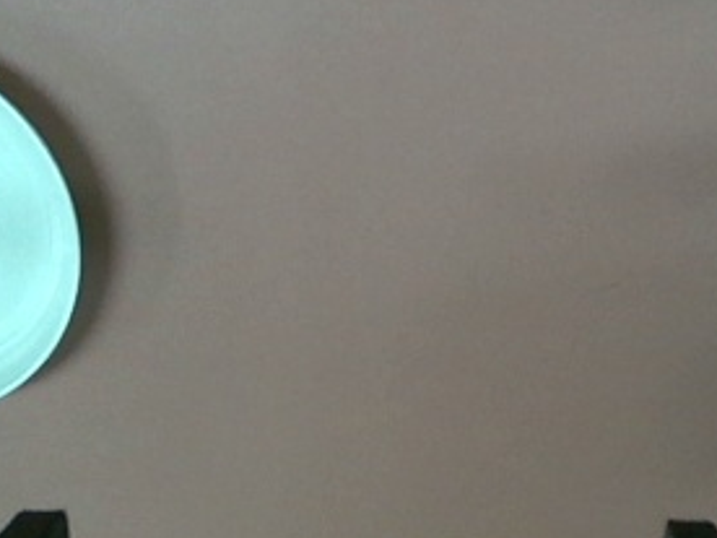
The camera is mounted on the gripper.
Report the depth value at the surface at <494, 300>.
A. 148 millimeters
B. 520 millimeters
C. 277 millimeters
B
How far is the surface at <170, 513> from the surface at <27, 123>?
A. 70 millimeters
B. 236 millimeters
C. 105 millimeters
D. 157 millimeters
B
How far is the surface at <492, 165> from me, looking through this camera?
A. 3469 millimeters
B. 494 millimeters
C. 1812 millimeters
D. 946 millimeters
B
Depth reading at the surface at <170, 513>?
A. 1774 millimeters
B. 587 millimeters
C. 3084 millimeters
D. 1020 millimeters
B
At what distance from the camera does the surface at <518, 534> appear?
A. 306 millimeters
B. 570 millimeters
B
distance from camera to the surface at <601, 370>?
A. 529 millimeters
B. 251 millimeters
A
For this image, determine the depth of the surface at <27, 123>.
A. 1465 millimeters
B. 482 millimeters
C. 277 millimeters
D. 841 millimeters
B
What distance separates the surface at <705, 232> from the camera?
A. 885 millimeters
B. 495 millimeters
B
